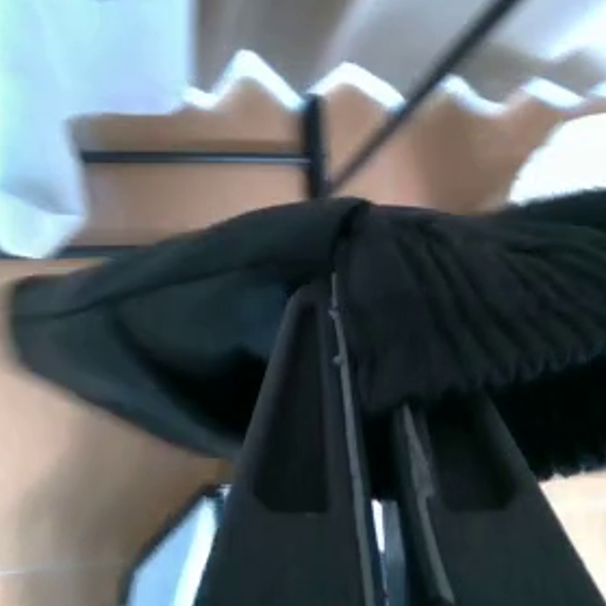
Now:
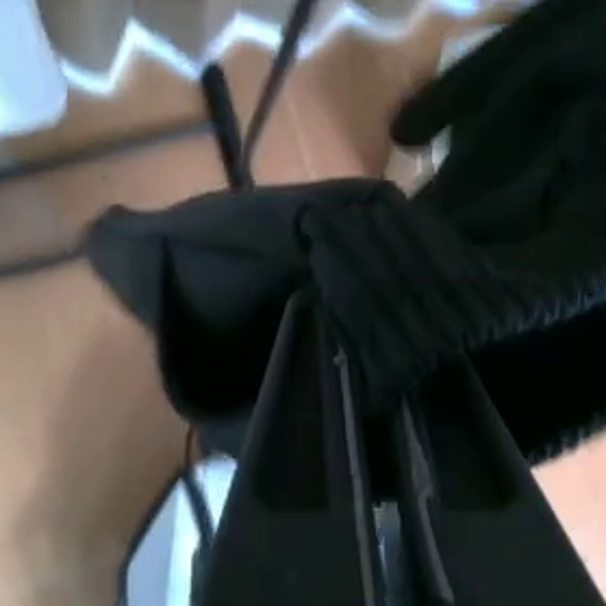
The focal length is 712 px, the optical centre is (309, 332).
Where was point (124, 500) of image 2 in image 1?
[136, 505]
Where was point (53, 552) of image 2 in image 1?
[53, 542]
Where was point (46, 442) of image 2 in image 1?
[73, 429]
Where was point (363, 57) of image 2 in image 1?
[456, 124]
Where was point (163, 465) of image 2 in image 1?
[182, 479]
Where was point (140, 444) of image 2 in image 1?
[164, 452]
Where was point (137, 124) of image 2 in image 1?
[230, 142]
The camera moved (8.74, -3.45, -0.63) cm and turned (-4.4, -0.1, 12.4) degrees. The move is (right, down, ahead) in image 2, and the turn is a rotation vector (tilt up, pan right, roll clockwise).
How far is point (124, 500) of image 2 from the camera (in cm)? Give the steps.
Same point in image 1: (136, 505)
Lens distortion: small
With the camera's turn undone = (136, 505) rotated by (4.4, 0.1, -12.4) degrees = (175, 481)
Disparity in x = 175 − 124 = 51 px
Pixels from centre = 175 − 309 = -134 px
Depth = (focal length × move right − pixels from centre × move ahead) ÷ disparity = (712 × 8.74 − (-134) × (-0.63)) ÷ 51 = (6222.88 − 84.42) ÷ 51 = 6138.46 ÷ 51 = 120.4 cm
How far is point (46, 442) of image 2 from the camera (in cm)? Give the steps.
Same point in image 1: (73, 429)
Lens distortion: small
With the camera's turn undone = (73, 429) rotated by (4.4, 0.1, -12.4) degrees = (97, 422)
Disparity in x = 97 − 46 = 51 px
Pixels from centre = 97 − 309 = -212 px
Depth = (focal length × move right − pixels from centre × move ahead) ÷ disparity = (712 × 8.74 − (-212) × (-0.63)) ÷ 51 = (6222.88 − 133.56) ÷ 51 = 6089.32 ÷ 51 = 119.4 cm
